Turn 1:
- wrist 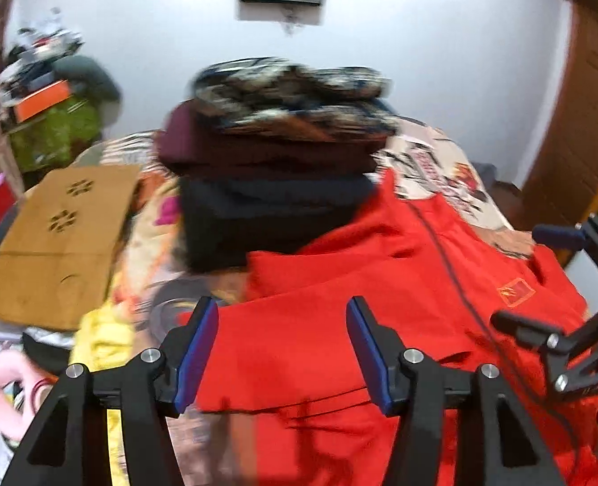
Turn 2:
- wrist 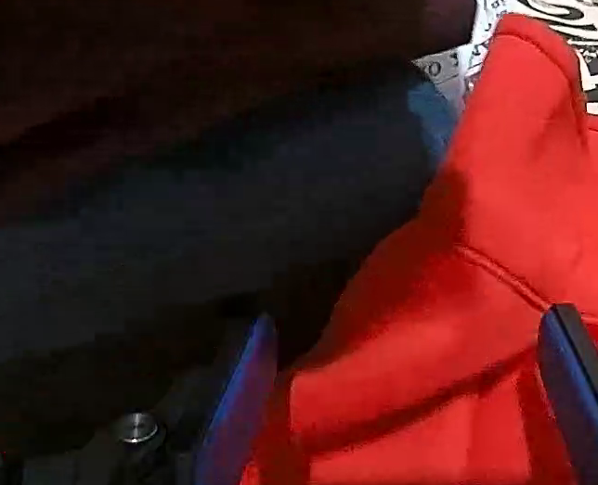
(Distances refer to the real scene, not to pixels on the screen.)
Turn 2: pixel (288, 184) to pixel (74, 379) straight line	8.4 centimeters.
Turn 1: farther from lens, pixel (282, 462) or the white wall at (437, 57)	The white wall at (437, 57).
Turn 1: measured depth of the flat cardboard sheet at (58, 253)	38.4 centimeters.
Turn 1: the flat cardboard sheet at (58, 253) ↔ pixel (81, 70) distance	107.7 centimeters.
